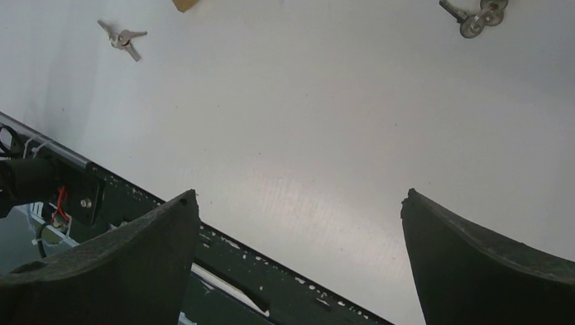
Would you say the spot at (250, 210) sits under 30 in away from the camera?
Yep
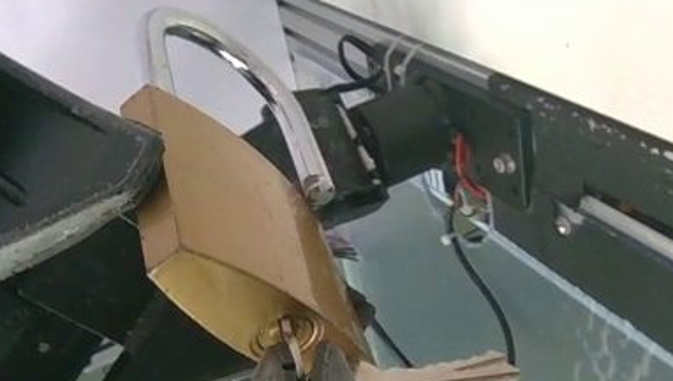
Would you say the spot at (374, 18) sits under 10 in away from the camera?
Nope
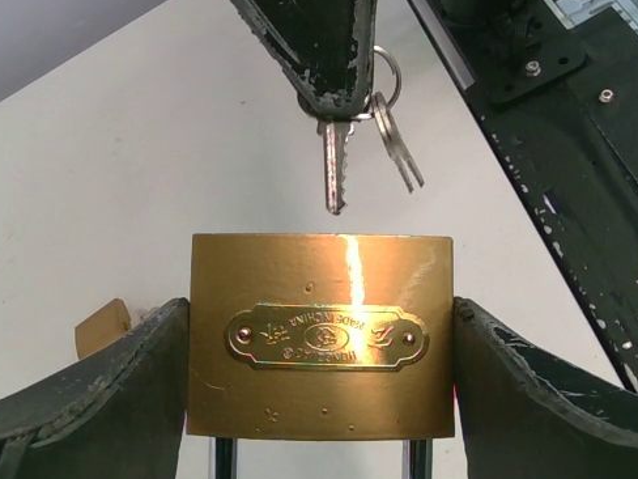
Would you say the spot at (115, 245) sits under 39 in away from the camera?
Yep
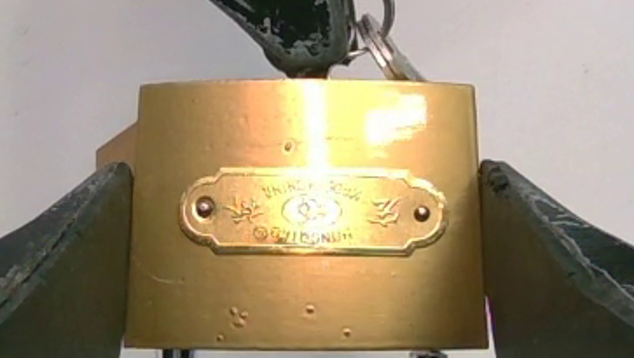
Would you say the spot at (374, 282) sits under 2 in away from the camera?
Nope
